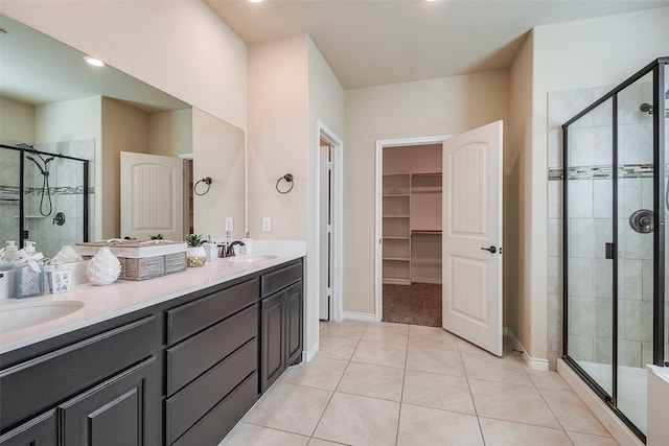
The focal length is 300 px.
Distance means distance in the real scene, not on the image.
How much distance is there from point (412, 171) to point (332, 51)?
10.4ft

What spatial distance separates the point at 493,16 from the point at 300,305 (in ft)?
8.97

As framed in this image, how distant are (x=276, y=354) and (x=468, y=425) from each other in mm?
1257

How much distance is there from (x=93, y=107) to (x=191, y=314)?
1182 mm

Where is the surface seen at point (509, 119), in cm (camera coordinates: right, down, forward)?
(180, -107, 308)

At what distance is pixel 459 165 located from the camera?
3.02 m

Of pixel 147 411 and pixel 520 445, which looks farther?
pixel 520 445

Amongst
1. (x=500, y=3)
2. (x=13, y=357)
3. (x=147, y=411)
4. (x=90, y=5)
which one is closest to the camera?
(x=13, y=357)

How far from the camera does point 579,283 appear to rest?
2.30 m

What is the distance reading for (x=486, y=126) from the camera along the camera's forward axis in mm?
2717

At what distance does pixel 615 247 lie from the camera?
1.95 meters

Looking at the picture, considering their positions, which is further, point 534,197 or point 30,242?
point 534,197

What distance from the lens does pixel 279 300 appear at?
6.89 ft

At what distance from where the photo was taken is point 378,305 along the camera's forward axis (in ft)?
11.5

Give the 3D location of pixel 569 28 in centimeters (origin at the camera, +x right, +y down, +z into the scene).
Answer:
(187, -155, 239)

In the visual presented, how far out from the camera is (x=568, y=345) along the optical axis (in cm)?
235

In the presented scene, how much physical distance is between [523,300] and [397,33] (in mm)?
2581

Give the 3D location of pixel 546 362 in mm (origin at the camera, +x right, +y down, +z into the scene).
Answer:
(1714, 1134, 2424)

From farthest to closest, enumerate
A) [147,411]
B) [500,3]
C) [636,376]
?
1. [500,3]
2. [636,376]
3. [147,411]

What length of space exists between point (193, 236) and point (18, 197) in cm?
93

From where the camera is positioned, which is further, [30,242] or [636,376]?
[636,376]

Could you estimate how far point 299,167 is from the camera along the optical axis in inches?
98.7

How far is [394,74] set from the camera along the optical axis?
325 centimetres
